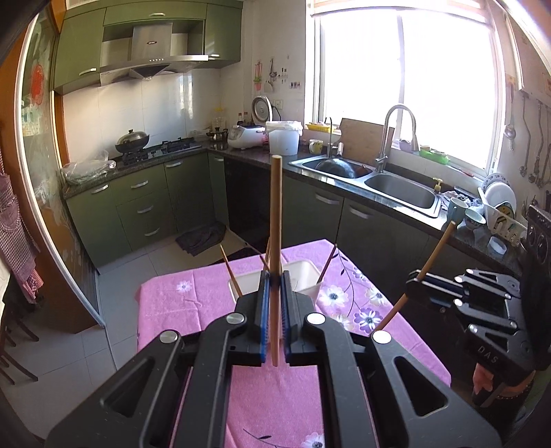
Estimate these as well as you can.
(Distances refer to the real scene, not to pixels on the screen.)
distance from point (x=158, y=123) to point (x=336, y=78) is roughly 1.7 metres
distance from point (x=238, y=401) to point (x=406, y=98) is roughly 1.6 metres
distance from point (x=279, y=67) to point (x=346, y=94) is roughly 0.6 metres
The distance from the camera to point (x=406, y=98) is 1.0 metres.
